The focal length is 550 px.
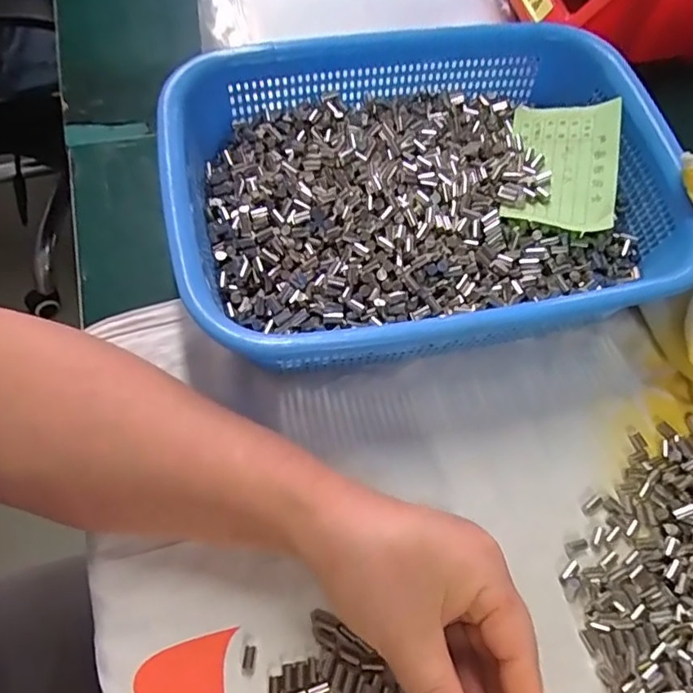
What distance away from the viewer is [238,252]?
0.316m

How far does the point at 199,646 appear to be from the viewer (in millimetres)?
254

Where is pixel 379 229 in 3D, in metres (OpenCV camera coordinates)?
(0.018, -0.065, 0.315)

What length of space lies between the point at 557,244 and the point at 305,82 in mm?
185

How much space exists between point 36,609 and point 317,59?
0.423m

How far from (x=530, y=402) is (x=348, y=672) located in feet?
0.574

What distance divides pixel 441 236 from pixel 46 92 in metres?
0.768

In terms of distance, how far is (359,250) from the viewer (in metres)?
0.310

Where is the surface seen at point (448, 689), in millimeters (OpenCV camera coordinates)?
(39, 130, 200)

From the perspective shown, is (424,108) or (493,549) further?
(424,108)

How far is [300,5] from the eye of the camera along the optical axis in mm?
436

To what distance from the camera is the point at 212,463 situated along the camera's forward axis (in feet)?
0.760

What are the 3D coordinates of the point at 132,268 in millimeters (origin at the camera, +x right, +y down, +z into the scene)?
(-136, -49, 355)

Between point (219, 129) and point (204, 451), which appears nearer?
point (204, 451)

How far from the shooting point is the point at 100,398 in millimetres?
241

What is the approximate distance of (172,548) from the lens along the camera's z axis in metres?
0.274

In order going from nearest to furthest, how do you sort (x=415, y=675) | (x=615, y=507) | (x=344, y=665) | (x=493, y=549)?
(x=415, y=675) < (x=493, y=549) < (x=344, y=665) < (x=615, y=507)

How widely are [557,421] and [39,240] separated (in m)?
1.222

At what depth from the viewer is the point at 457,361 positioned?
0.330 m

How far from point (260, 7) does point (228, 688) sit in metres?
0.441

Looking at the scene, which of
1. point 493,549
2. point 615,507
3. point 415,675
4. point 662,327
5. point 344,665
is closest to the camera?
point 415,675

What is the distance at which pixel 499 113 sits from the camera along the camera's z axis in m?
0.377

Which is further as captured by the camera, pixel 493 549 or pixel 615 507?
pixel 615 507
